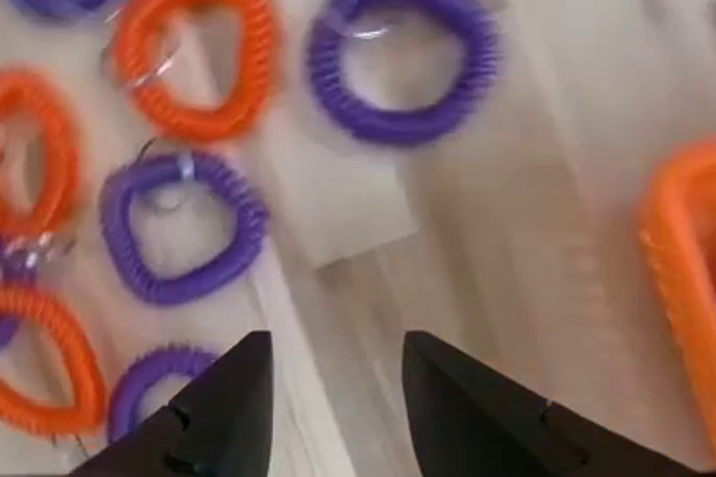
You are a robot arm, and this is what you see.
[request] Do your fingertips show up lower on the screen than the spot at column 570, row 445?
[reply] No.
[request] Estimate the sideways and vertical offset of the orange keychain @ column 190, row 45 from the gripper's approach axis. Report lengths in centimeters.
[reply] The gripper should go 4.3 centimeters to the left and 5.4 centimeters up.
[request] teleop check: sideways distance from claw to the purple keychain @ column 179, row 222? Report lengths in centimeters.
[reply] 4.7 centimeters to the left or so.
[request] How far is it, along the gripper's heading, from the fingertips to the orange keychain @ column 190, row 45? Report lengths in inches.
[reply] Approx. 3.7 inches.
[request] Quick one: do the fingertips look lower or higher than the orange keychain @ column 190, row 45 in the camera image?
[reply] In the camera image, the fingertips appear lower than the orange keychain @ column 190, row 45.
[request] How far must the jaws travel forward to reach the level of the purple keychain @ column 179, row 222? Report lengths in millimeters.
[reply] The purple keychain @ column 179, row 222: 82 millimeters.
